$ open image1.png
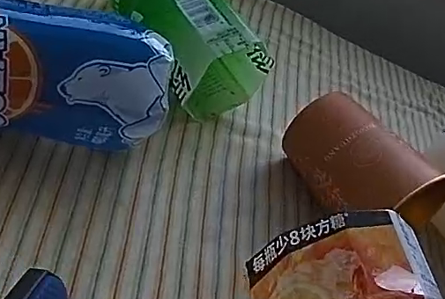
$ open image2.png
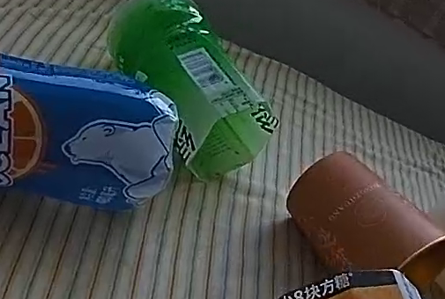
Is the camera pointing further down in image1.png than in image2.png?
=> yes
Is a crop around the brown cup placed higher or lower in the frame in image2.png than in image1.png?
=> lower
